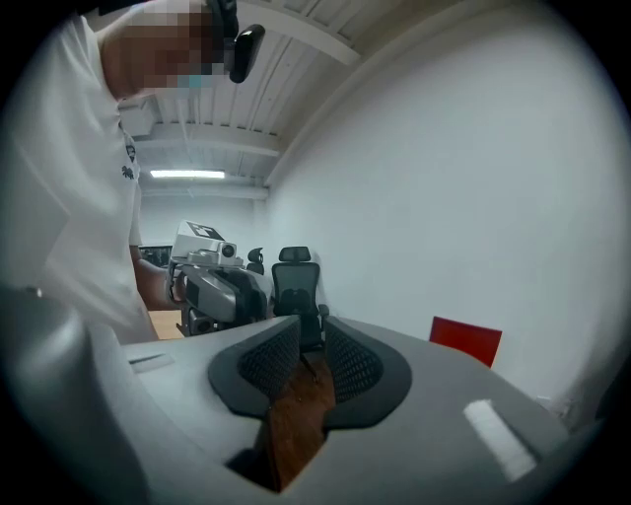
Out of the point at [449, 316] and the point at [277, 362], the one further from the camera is the point at [449, 316].
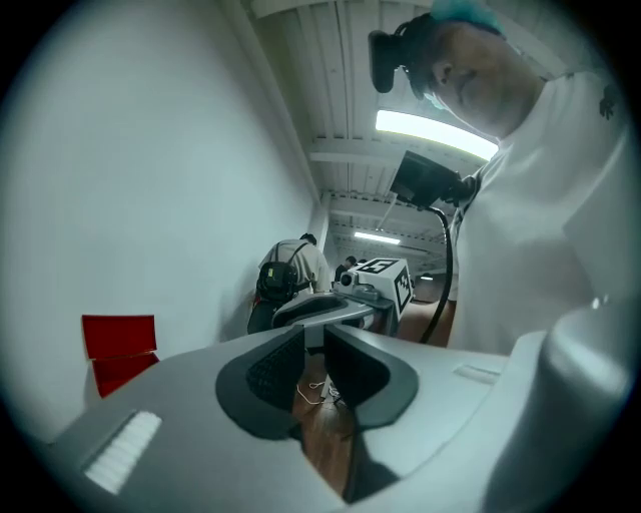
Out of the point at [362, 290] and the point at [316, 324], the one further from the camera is the point at [362, 290].
